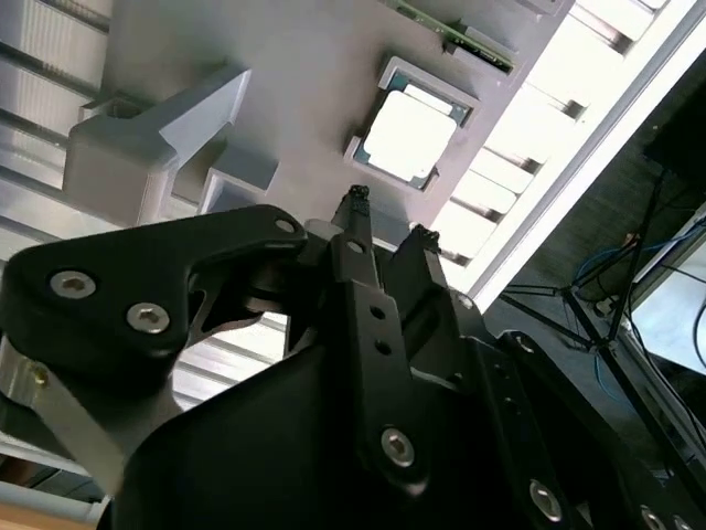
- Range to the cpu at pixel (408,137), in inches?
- 9.8 inches
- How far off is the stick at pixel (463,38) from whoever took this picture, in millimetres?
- 208 millimetres
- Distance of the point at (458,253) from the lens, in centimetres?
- 31.6 centimetres
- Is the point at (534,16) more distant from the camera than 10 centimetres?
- yes
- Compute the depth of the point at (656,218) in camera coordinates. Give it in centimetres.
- 118.7 centimetres
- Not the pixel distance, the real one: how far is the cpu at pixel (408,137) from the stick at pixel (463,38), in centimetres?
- 5.8 centimetres
